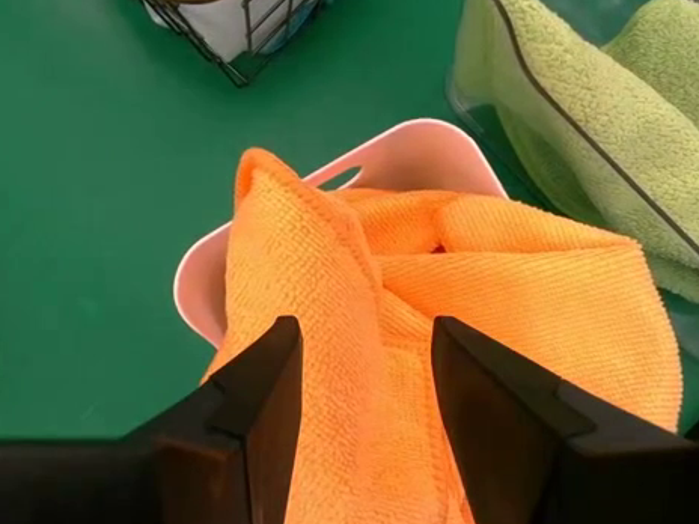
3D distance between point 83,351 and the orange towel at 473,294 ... 0.219 m
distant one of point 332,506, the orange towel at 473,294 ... the orange towel at 473,294
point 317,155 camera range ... 0.286 m
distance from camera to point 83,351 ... 0.269 m
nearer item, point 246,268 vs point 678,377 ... point 246,268
